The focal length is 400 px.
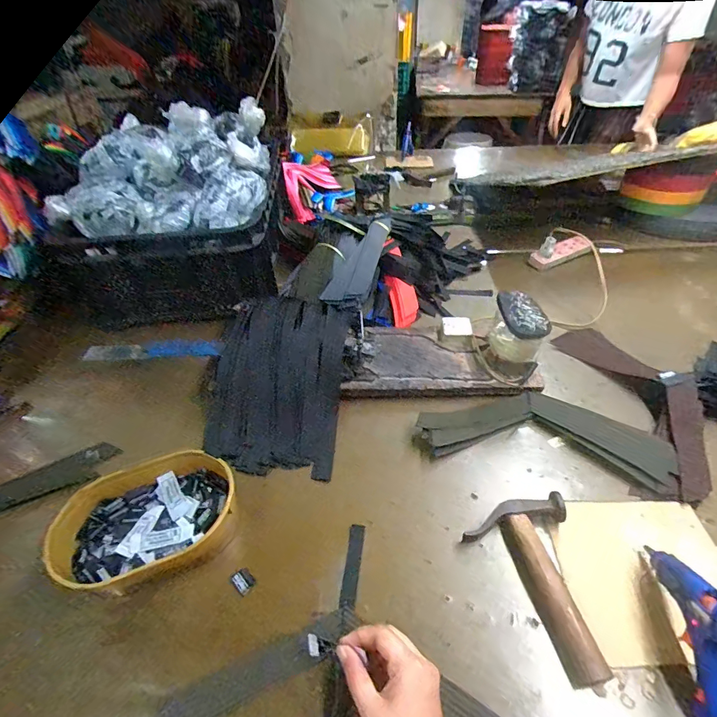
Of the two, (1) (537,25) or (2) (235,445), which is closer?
(2) (235,445)

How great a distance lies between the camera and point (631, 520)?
1.485ft

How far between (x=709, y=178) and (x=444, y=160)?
1890 millimetres

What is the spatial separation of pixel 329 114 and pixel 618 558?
1445mm

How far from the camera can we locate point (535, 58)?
83.27 inches

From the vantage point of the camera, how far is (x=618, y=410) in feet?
1.859

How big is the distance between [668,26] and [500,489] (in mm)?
1497

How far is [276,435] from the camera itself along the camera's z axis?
1.784ft

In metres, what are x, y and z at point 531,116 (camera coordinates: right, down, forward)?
(1.041, -1.459, 2.381)

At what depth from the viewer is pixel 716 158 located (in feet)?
2.780

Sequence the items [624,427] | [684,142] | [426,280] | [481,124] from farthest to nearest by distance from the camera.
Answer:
[481,124]
[684,142]
[426,280]
[624,427]

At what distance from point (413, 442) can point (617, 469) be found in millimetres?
259

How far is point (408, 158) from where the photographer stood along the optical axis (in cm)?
134.5

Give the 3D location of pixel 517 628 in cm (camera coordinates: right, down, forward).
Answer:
(15.6, 26.5, 38.9)

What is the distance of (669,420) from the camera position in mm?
524

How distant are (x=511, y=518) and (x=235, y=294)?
0.569 meters

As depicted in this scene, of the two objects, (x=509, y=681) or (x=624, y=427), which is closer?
(x=509, y=681)

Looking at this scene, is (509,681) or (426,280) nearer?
(509,681)

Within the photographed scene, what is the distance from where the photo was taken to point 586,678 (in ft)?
1.138

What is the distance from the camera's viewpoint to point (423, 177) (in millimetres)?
1204

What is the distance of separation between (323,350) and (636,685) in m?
0.488

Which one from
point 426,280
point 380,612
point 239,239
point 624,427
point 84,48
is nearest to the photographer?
point 380,612

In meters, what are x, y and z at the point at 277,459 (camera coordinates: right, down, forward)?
(-0.108, 0.136, 0.531)
